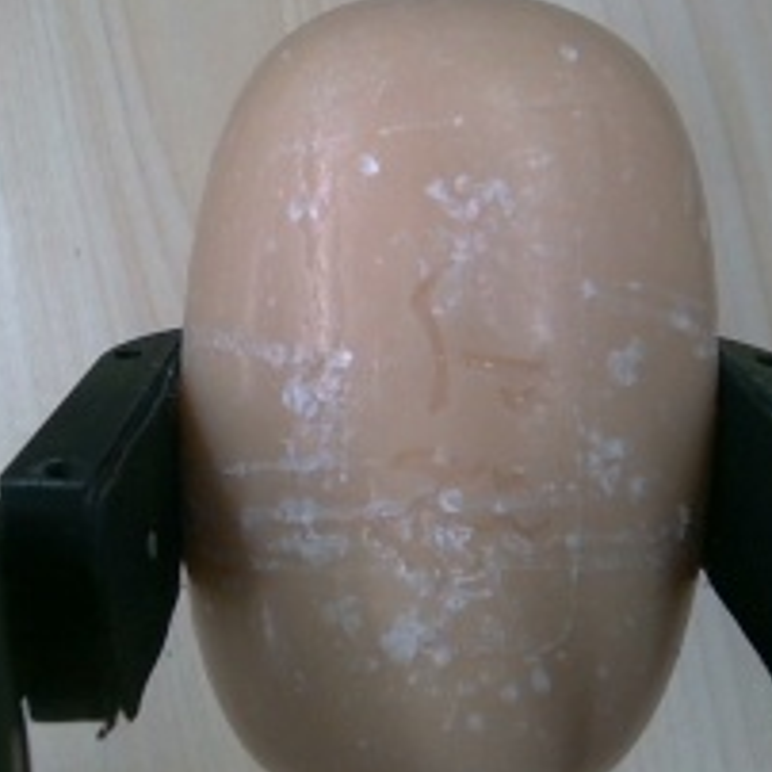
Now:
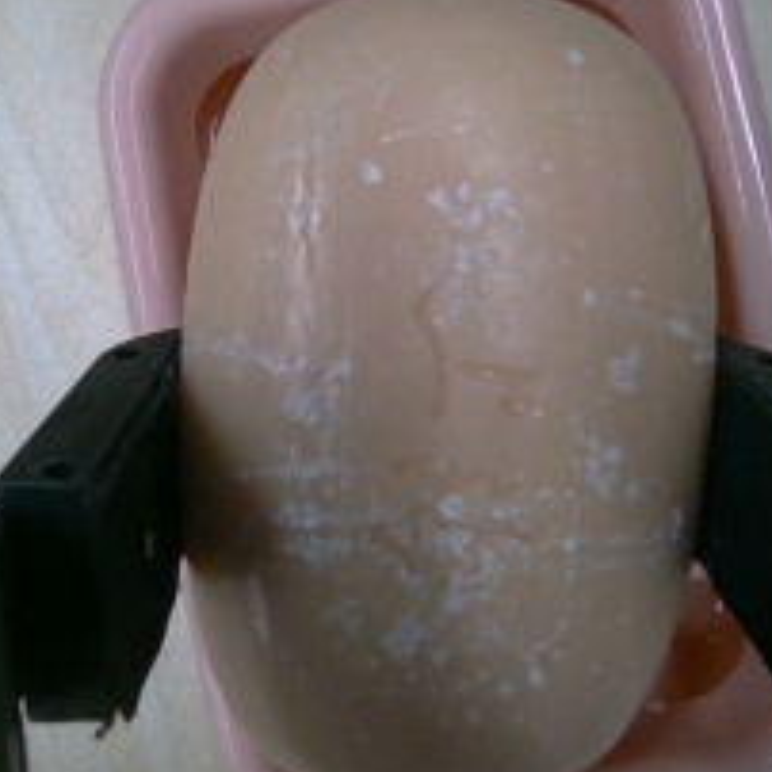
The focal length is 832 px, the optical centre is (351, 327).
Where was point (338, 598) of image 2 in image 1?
moved
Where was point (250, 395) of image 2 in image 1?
moved
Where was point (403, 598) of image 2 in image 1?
moved
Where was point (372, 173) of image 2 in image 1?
moved
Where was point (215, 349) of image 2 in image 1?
moved
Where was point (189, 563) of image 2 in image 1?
on the gripper
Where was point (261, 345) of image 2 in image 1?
moved
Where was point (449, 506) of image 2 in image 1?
moved
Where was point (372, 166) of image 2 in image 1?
moved
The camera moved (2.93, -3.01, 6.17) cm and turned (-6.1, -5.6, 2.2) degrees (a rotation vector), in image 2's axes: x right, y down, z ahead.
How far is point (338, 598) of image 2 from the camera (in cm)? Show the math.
Same point in image 1: it moved, so can't triangulate
Depth ≈ 7.6 cm
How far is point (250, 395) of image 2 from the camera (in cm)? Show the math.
Same point in image 1: it moved, so can't triangulate
Depth ≈ 7.6 cm
